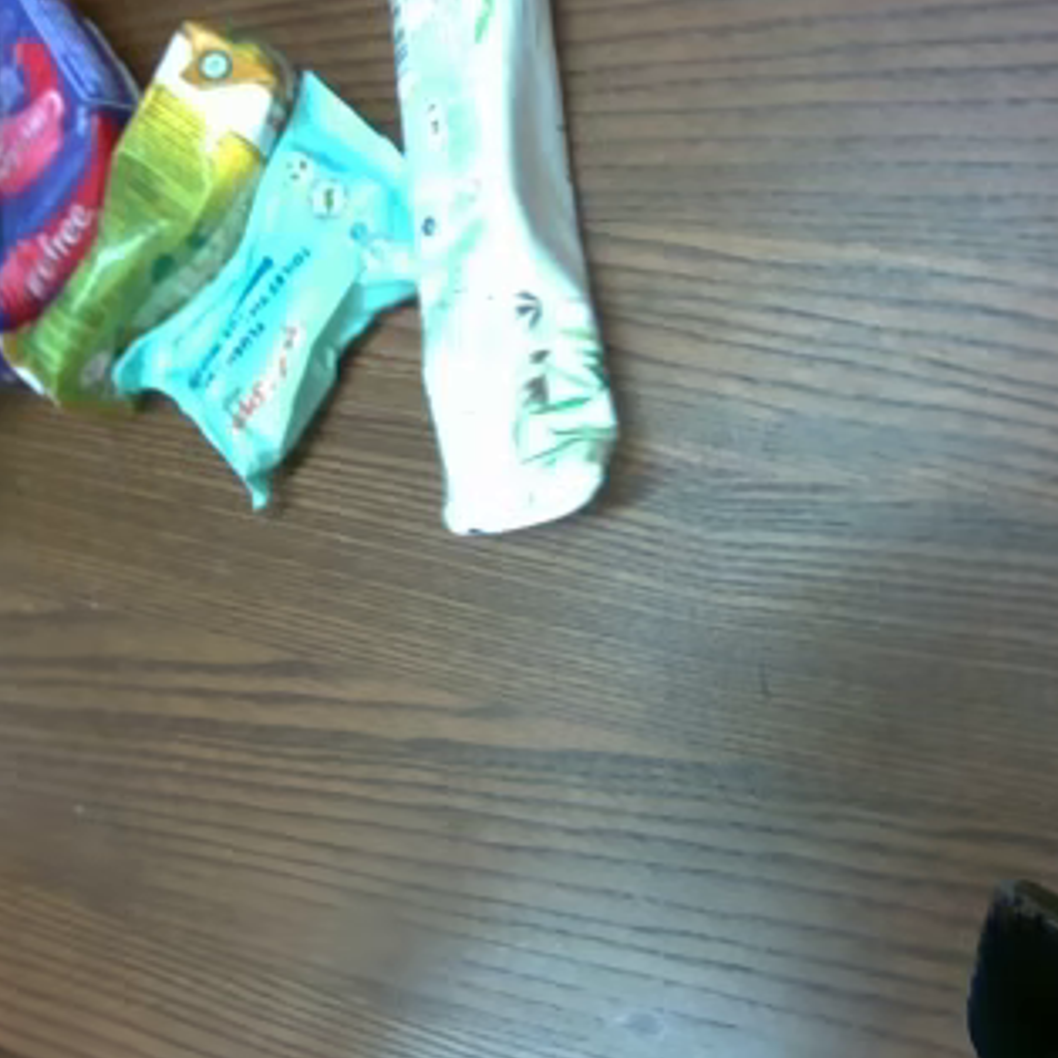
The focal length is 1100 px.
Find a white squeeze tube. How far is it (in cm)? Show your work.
Position in the image: (520, 392)
Edges: (418, 240), (575, 217)
Size in the image = sqrt((575 - 418)^2 + (240 - 217)^2) = 159 px
True size ≈ 5.0 cm
Depth = focal length * true size / size in the image = 1100 * 5.0 / 159 = 34.6 cm
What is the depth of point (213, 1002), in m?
0.419
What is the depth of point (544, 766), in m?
0.371
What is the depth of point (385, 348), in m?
0.387
